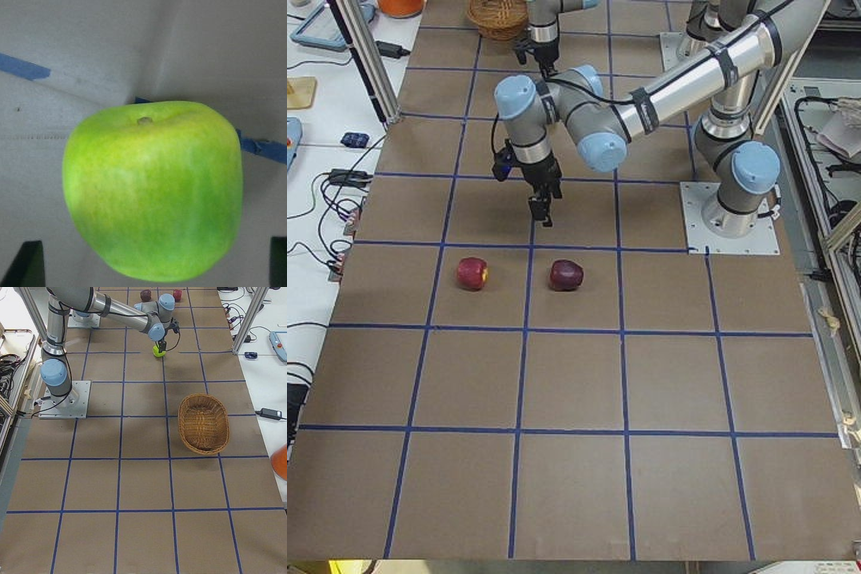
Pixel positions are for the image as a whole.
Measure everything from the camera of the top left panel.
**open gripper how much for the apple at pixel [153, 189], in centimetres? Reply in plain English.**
Measured across, the apple at pixel [153, 189] comes to 7.6cm.

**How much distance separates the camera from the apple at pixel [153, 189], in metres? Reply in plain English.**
From the lens, the apple at pixel [153, 189] is about 0.138m away.

